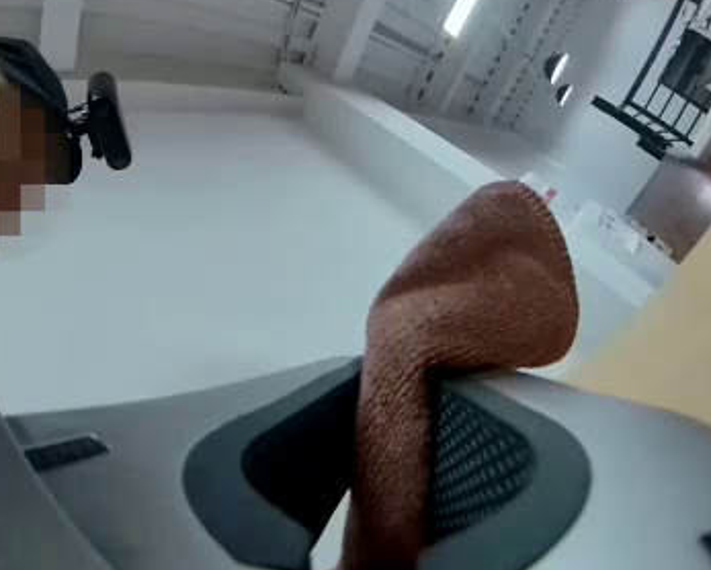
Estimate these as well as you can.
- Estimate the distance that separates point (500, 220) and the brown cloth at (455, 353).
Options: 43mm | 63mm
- 43mm
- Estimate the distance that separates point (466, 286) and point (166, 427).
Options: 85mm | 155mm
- 85mm
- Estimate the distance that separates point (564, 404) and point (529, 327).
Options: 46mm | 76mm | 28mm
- 28mm
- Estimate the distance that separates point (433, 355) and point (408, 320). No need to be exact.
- 12mm
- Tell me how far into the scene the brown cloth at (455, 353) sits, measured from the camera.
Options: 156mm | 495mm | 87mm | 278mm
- 87mm
